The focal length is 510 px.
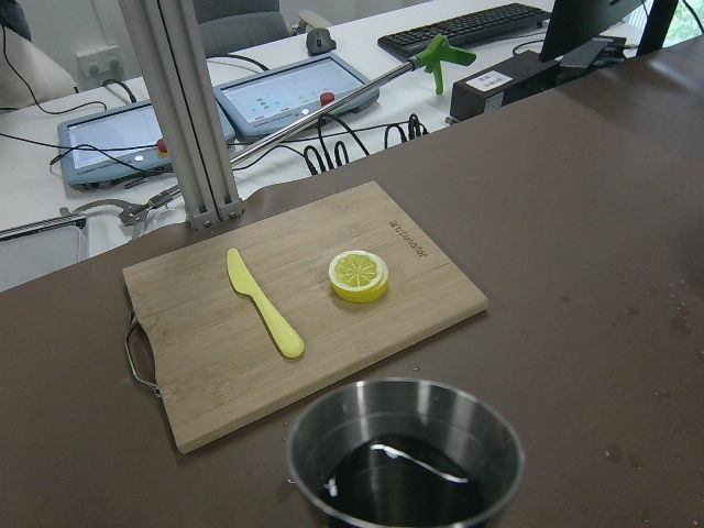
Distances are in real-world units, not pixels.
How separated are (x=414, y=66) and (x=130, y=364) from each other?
2.630 ft

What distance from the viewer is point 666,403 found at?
460mm

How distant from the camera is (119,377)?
0.497 meters

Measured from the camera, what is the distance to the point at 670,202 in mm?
650

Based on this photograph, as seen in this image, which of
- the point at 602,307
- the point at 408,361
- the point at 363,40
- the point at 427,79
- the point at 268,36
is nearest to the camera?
the point at 408,361

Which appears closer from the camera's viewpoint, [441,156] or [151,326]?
[151,326]

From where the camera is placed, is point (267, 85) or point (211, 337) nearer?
point (211, 337)

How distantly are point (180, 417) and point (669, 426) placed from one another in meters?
0.427

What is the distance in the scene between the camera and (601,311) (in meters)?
0.534

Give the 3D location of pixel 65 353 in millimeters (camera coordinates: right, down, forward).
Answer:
(-292, 88, 520)

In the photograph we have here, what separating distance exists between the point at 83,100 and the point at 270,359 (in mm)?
909

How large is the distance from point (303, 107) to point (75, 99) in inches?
20.43

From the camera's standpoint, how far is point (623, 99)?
83.5 cm

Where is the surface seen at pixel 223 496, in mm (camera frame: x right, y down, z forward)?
(-105, 187, 417)

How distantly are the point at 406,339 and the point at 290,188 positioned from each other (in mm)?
292

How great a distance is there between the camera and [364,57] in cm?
118.8

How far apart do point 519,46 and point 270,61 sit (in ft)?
1.918

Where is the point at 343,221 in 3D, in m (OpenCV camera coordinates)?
(-0.011, -0.055, 0.622)

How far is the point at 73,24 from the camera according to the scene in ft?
6.800

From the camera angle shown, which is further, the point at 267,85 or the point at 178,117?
the point at 267,85

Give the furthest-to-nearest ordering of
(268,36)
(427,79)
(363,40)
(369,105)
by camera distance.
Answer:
(268,36) → (363,40) → (427,79) → (369,105)

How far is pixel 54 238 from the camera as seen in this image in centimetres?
74.5

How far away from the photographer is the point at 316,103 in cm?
100.3
